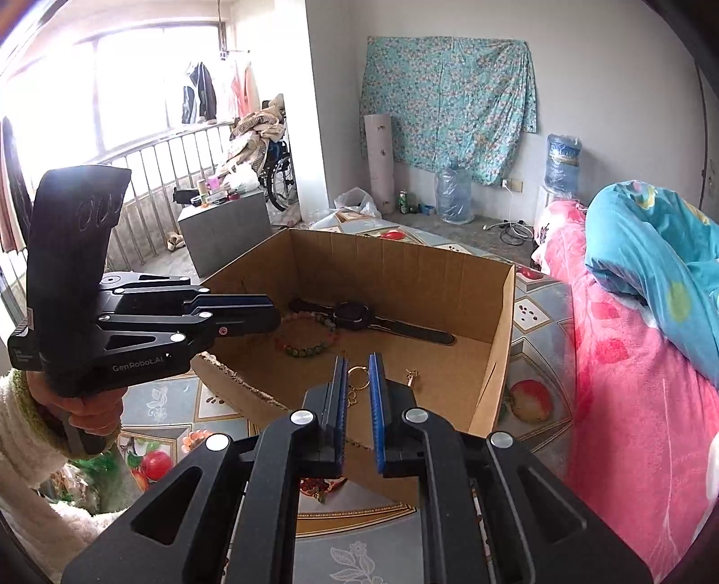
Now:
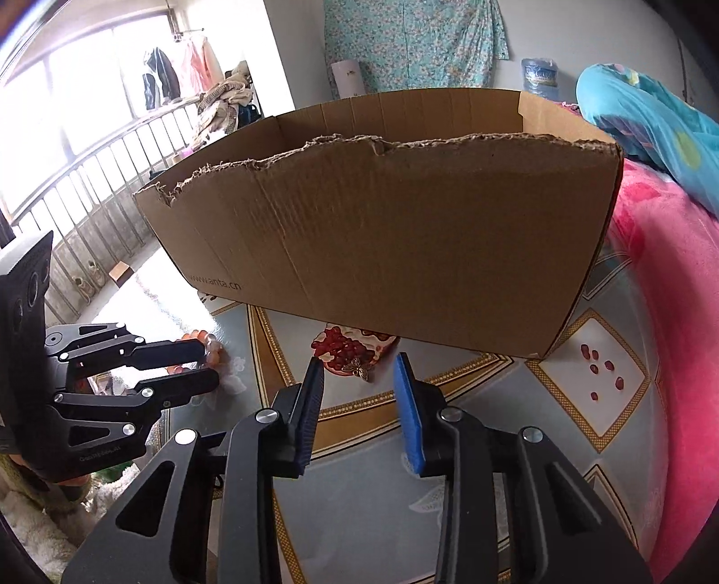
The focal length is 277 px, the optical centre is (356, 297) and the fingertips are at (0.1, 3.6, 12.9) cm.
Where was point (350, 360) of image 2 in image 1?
[312, 487]
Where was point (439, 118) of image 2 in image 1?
[432, 282]
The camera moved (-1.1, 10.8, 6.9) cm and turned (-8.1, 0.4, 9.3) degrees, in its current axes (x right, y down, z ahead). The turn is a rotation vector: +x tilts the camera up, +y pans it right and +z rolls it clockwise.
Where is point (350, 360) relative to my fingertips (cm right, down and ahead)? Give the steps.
Same point in image 1: (312, 487)
Lens distortion: too large to triangulate
Estimated depth ~ 15.6 cm
Right of the camera ~ -0.3 cm
Down from the camera ~ 3.7 cm
Offset = (right, down, depth) - fingertips = (-0.3, 3.7, 15.6) - (0.1, 3.6, 12.9) = (-0.4, 0.1, 2.7) cm
Would the fingertips close on that exact spot? no
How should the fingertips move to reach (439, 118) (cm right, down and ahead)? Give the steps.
Same point in image 1: (432, 282)
Lens distortion: too large to triangulate
Estimated depth ~ 23.8 cm
Right of the camera ~ 8.8 cm
Down from the camera ~ -18.8 cm
Offset = (right, down, depth) - fingertips = (8.8, -18.8, 23.8) - (0.1, 3.6, 12.9) = (8.7, -22.4, 10.9) cm
Would the fingertips close on that exact spot? no
